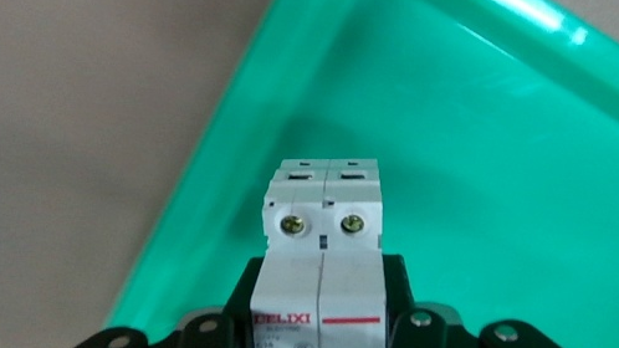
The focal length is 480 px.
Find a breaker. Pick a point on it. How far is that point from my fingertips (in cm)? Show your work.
Where the fingertips would meet: at (325, 281), depth ≈ 16.4 cm
Breaker: at (320, 322), depth ≈ 12.6 cm
Ahead = object depth − fingertip depth = 12.6 − 16.4 = -3.8 cm
Right of the fingertips ≈ 0.1 cm
Down from the fingertips ≈ -0.3 cm
Distance = √(ahead² + right² + down²) = √((-3.8)² + 0.1² + (-0.3)²) = 3.8 cm
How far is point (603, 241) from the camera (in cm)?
23.1
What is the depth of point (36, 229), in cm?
24.1
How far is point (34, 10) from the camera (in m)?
0.21
